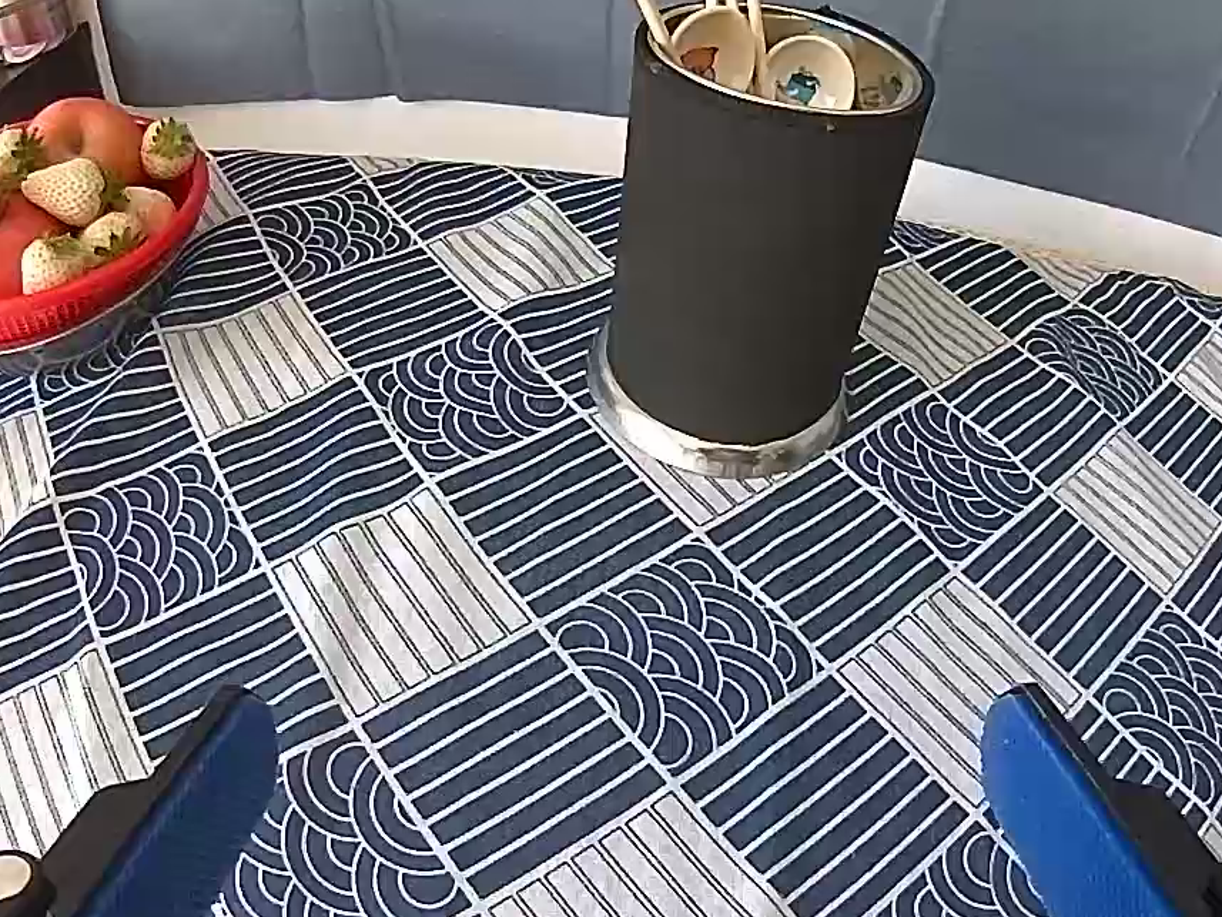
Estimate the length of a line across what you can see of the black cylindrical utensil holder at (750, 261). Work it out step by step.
Actual size: about 9.7 cm
Opposite edges: (621, 224), (881, 257)
Size in pixels = sqrt((881 - 621)^2 + (257 - 224)^2) = 262 px
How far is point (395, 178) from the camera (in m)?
0.493
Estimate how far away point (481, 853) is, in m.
0.251
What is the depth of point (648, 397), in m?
0.359
